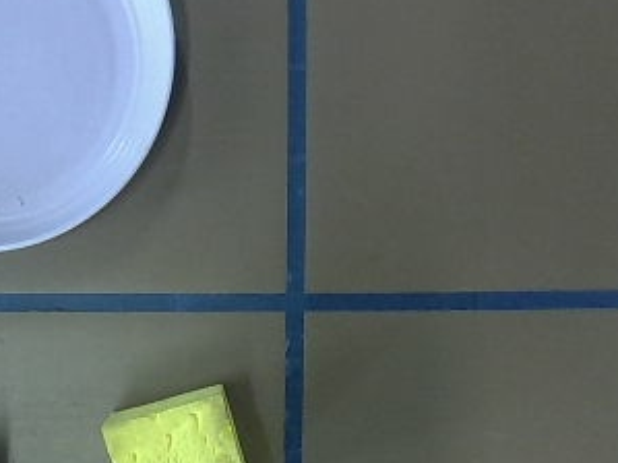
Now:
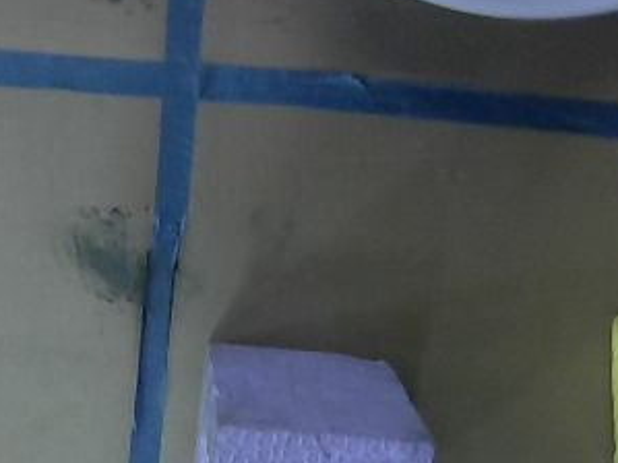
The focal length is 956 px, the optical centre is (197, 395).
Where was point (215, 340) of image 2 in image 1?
out of view
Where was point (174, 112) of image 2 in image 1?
out of view
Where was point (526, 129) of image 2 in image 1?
[35, 311]
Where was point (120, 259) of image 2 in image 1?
out of view
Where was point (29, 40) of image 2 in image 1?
out of view
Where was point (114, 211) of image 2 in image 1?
out of view
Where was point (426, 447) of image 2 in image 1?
out of view
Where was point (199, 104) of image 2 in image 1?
out of view
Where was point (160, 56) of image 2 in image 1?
out of view
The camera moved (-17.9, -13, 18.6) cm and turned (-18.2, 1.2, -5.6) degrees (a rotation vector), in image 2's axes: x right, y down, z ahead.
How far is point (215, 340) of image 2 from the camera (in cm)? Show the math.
Same point in image 1: out of view, so can't triangulate
Estimated depth ≈ 30.5 cm
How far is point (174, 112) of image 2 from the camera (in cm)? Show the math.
Same point in image 1: out of view, so can't triangulate
Estimated depth ≈ 27.7 cm
